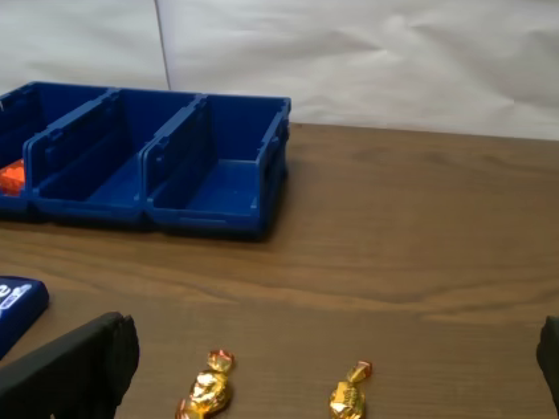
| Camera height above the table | 24.8 centimeters |
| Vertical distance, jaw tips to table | 17.0 centimeters |
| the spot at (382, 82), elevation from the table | 6.7 centimeters |
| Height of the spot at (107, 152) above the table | 3.0 centimeters |
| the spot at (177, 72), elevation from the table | 6.4 centimeters |
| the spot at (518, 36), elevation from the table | 13.8 centimeters |
